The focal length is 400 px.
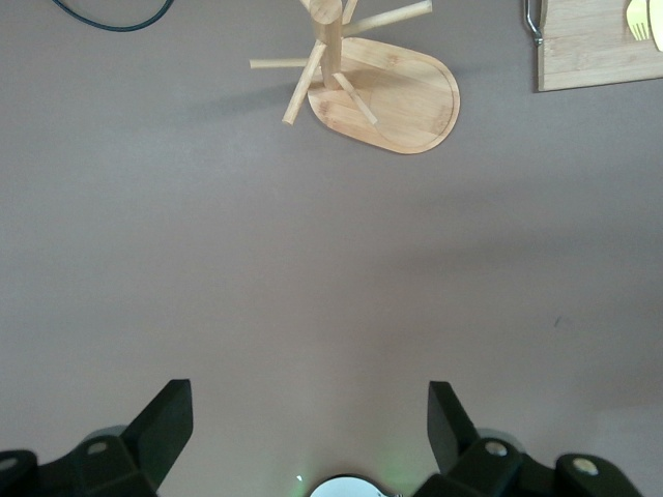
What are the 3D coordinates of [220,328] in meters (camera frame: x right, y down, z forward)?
(-0.187, 0.124, 0.655)

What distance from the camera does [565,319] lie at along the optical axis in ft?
2.133

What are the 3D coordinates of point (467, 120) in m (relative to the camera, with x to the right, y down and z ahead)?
(0.194, -0.193, 0.584)

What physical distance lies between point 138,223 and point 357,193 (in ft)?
1.119

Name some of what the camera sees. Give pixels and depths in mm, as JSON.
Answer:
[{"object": "rack", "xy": [363, 83], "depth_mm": 566}]

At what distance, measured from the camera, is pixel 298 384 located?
67.7 centimetres

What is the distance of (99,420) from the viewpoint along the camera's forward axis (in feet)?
2.274

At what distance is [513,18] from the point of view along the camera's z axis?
55.4cm

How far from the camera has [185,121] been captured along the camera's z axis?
1.918 ft

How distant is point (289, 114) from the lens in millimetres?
332

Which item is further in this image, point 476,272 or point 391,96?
point 476,272

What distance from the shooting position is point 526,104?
0.578 meters

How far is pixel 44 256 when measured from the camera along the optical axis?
62.8 centimetres

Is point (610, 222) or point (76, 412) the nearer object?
point (610, 222)

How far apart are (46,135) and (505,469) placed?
0.716 metres

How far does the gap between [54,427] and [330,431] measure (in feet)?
1.586

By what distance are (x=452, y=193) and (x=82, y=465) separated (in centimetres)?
58.0

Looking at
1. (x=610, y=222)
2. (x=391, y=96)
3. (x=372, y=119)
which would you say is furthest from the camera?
(x=610, y=222)
